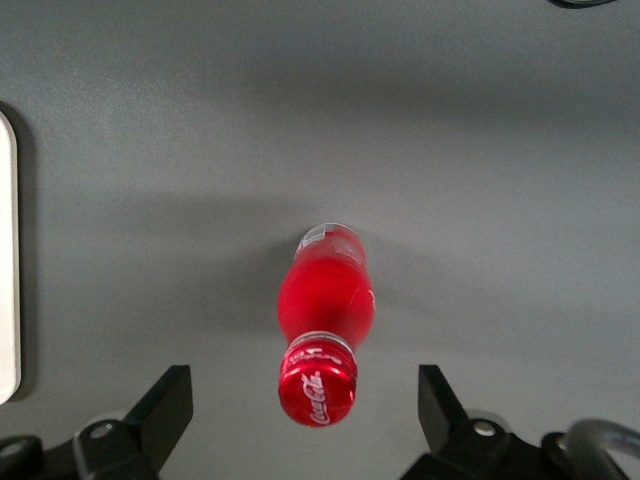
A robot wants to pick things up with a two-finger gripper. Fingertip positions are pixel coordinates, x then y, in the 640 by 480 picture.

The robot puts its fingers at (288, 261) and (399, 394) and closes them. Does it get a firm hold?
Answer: Yes

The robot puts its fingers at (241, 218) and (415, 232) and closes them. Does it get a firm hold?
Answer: No

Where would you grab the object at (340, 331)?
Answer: [[259, 327], [383, 335]]

